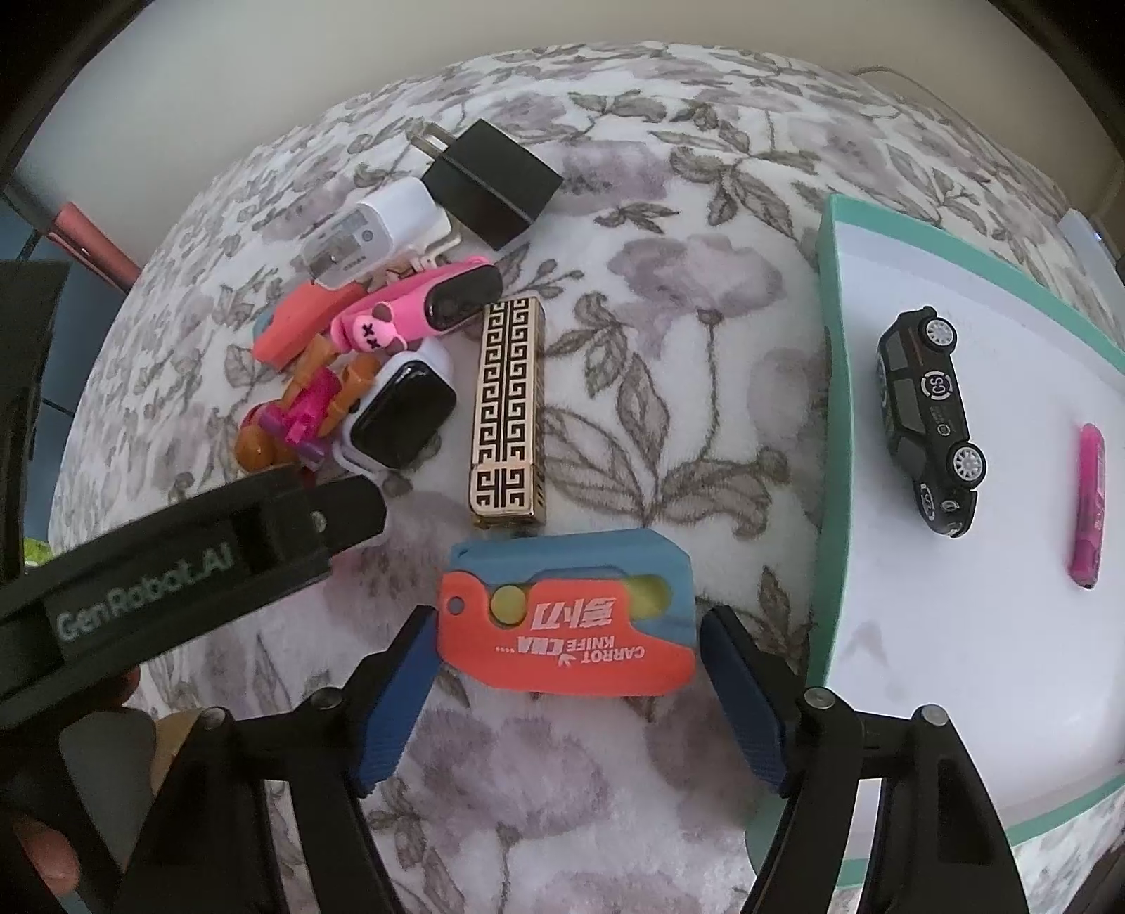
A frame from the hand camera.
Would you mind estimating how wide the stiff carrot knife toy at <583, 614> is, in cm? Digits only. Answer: 4.0
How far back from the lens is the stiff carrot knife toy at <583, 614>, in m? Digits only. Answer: 0.099
